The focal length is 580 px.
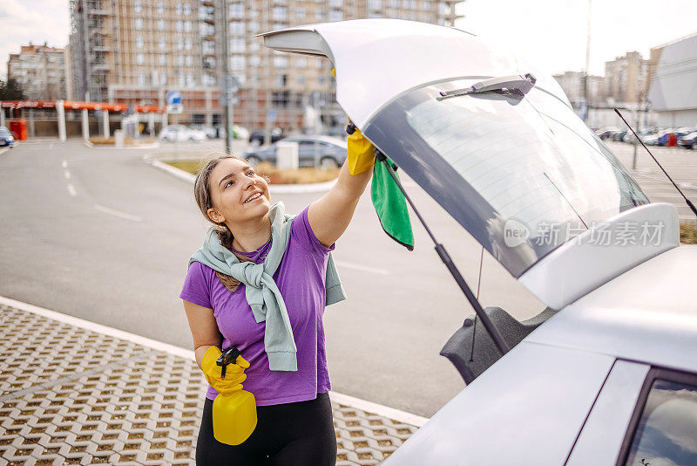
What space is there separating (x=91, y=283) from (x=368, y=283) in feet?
11.7

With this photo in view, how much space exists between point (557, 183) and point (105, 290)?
6704 mm

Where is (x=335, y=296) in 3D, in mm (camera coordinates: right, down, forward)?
(-49, 244, 2264)

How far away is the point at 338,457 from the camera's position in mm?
3508

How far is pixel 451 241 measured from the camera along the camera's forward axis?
33.1 ft

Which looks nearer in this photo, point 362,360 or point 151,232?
point 362,360

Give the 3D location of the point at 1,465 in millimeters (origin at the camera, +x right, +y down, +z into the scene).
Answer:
(-1963, 1313, 3307)

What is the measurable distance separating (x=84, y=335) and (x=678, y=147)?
5420mm

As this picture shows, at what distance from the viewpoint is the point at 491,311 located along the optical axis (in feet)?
6.15

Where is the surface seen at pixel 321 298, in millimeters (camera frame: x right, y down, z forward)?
(-102, 245, 2180)

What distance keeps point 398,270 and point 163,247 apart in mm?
3990

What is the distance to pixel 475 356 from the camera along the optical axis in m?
1.82

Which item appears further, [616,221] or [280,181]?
[280,181]

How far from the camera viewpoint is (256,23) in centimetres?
7994

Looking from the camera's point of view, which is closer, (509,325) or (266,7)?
(509,325)

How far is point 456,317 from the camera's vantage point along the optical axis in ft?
20.7

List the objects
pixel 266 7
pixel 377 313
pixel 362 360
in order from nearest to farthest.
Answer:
pixel 362 360, pixel 377 313, pixel 266 7

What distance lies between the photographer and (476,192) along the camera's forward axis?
1457 mm

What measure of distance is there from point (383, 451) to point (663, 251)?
2276 millimetres

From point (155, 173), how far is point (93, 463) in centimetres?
2071

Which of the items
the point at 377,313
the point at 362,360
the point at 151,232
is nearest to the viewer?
the point at 362,360

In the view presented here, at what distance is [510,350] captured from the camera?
147 cm

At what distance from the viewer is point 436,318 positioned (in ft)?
20.4
